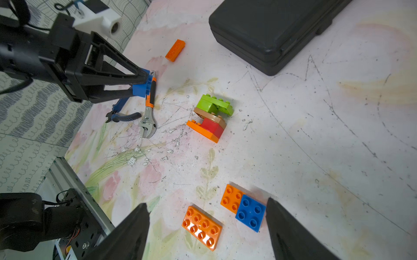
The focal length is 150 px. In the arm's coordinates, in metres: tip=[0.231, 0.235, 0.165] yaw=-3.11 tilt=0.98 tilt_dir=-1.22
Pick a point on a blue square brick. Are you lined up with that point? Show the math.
Blue square brick: at (250, 216)
Going straight down, the gripper lands at: (246, 206)
Gap right in the image ~ 0.005 m
Gap up in the image ~ -0.011 m
Image right, in the arm's axes = (cos(yaw), sin(yaw)) = (cos(-3.11), sin(-3.11)) = (-1.000, -0.032)
Image up, in the arm's axes = (-sin(yaw), cos(yaw)) = (0.032, -1.000)
Move = gap right * image right + gap up * image up = 0.005 * (-1.000, -0.032) + (-0.011) * (0.032, -1.000) = (-0.005, 0.011) m
Goal = tip + move = (0.231, 0.235) + (-0.005, 0.011) = (0.226, 0.246) m
Length of the move = sqrt((-0.005)**2 + 0.011**2) = 0.012 m
Lined up (within 0.02 m)? 0.012 < 0.02, so yes
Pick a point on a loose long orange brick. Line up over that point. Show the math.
Loose long orange brick: at (201, 228)
Going straight down, the gripper lands at: (246, 206)
Gap right in the image ~ -0.076 m
Gap up in the image ~ -0.030 m
Image right, in the arm's axes = (cos(yaw), sin(yaw)) = (cos(-3.11), sin(-3.11)) = (-1.000, -0.032)
Image up, in the arm's axes = (-sin(yaw), cos(yaw)) = (0.032, -1.000)
Move = gap right * image right + gap up * image up = -0.076 * (-1.000, -0.032) + (-0.030) * (0.032, -1.000) = (0.075, 0.032) m
Goal = tip + move = (0.231, 0.235) + (0.075, 0.032) = (0.306, 0.267) m
Length of the move = sqrt(0.075**2 + 0.032**2) = 0.082 m
Lined up to begin with (within 0.02 m)? 0.082 >= 0.02, so no
